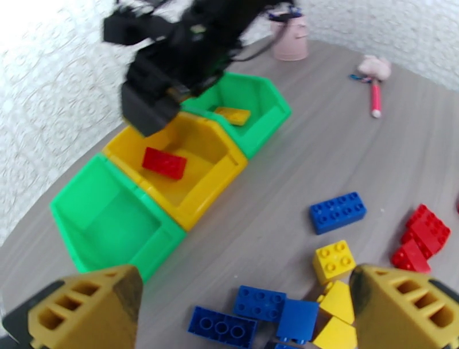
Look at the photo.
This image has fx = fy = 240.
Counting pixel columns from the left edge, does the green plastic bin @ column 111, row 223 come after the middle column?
no

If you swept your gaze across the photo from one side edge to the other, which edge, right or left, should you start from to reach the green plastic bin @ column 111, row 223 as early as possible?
left

